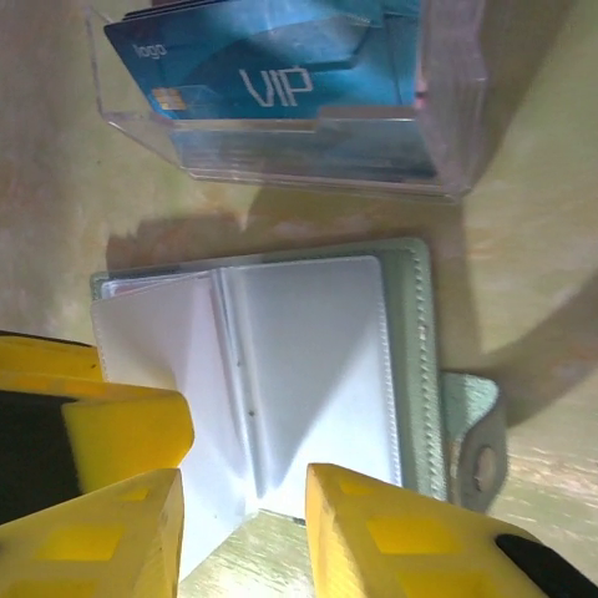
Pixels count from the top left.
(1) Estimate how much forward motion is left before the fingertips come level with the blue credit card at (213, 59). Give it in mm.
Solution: around 80 millimeters
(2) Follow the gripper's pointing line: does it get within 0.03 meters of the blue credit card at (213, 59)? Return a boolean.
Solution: false
